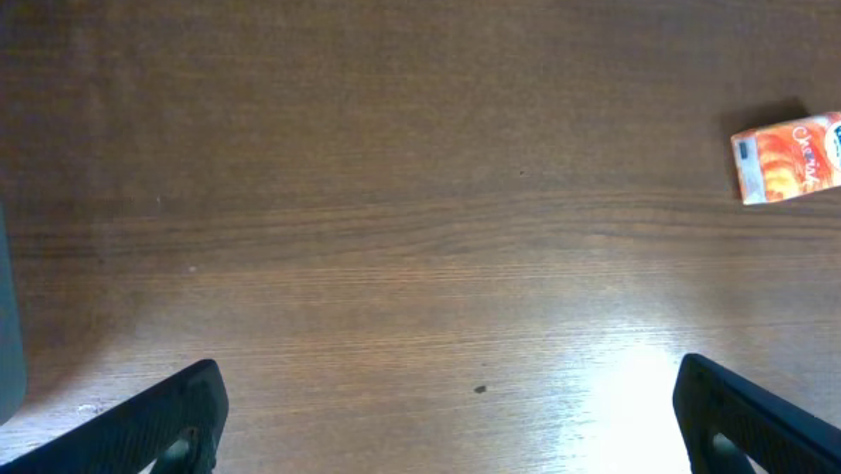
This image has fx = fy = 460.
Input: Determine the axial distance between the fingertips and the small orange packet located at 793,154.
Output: 23.6 centimeters
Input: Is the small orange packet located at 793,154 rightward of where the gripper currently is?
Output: yep
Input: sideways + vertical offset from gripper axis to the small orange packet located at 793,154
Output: right: 23.8 centimeters and down: 2.7 centimeters
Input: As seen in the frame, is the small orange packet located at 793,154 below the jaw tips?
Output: nope
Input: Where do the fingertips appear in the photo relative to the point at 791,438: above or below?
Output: above
